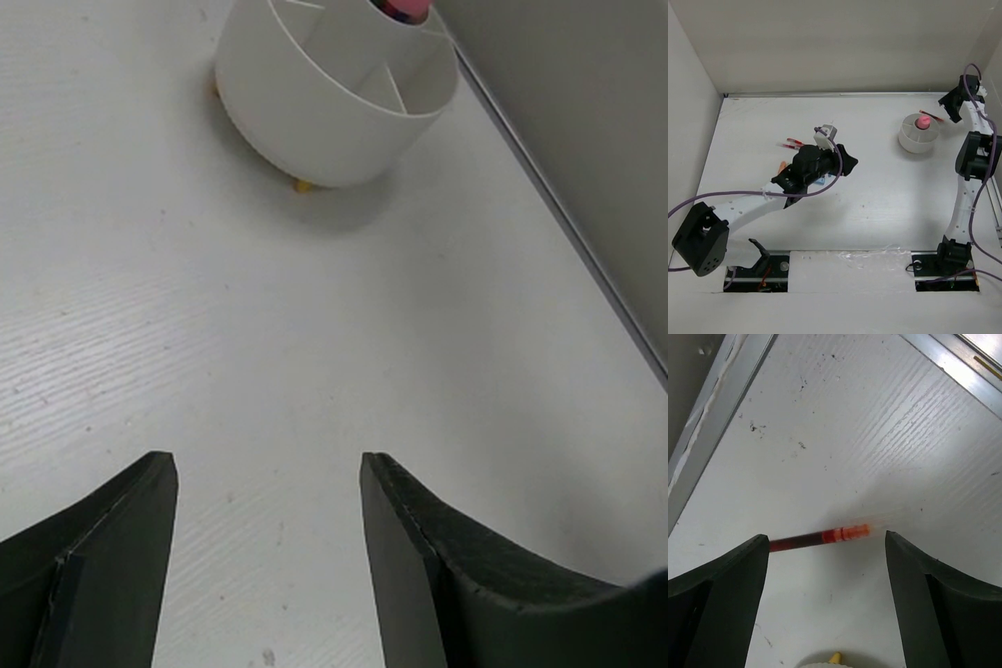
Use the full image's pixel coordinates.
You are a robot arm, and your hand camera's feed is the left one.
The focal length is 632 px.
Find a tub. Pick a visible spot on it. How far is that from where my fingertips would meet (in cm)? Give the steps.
Where the fingertips would meet: at (266, 464), depth ~ 14.9 cm
Tub: at (335, 97), depth ~ 37.0 cm
Ahead = object depth - fingertip depth = 37.0 - 14.9 = 22.1 cm
Right of the fingertips ~ 3.2 cm
Down from the fingertips ~ -19.2 cm
Straight-line distance = sqrt(ahead**2 + right**2 + down**2) = sqrt(22.1**2 + 3.2**2 + (-19.2)**2) = 29.4 cm
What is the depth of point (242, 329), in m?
0.380
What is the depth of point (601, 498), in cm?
48.7
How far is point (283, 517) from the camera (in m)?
0.351
